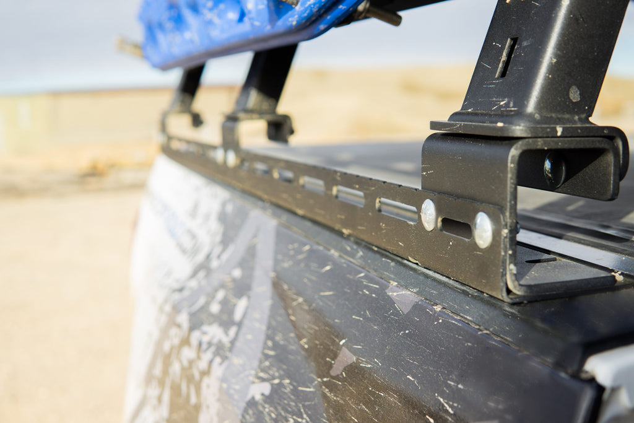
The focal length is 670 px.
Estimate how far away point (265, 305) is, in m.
0.729
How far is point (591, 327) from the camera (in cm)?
50.5
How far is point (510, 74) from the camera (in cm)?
56.0
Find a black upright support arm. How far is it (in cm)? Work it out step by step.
Location: (262, 96)
Edge pixels: (236, 150), (285, 46)
Span in the image = sqrt((285 - 236)**2 + (150 - 46)**2) = 115 px
Actual span ~ 18.0 cm
Depth = focal length * actual span / span in the image = 670 * 18.0 / 115 = 104.9 cm
